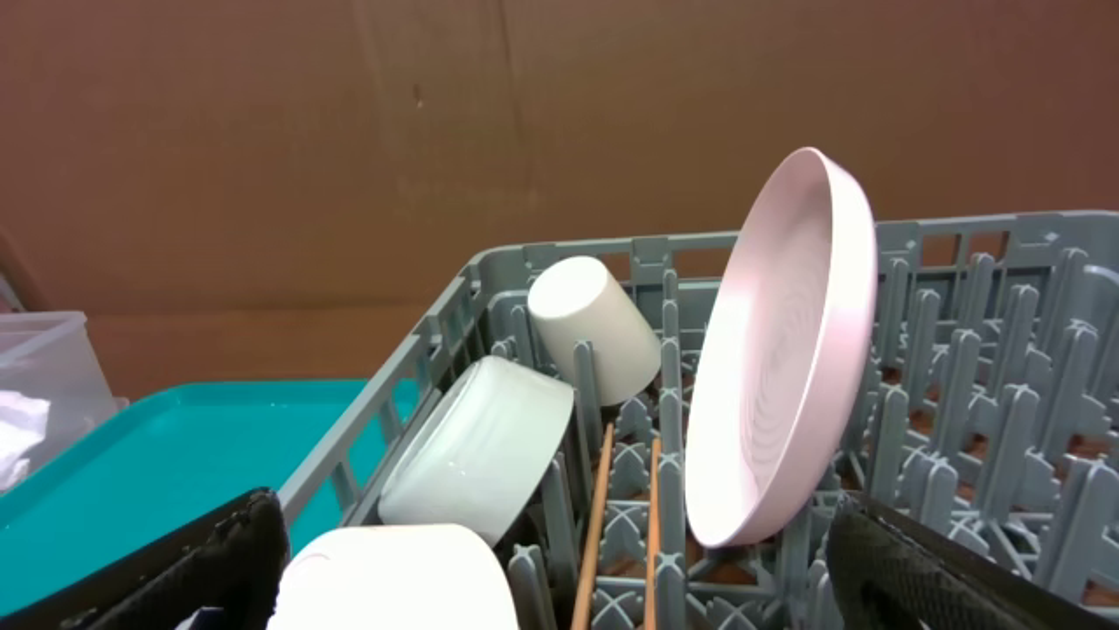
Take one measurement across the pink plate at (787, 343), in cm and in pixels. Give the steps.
Real span ≈ 14.8 cm
Opposite edges: (737, 542), (831, 164)
Span in the image = √((831 - 737)² + (542 - 164)²) = 390 px
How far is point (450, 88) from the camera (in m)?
0.574
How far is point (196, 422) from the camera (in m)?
0.493
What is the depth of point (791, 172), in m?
0.271
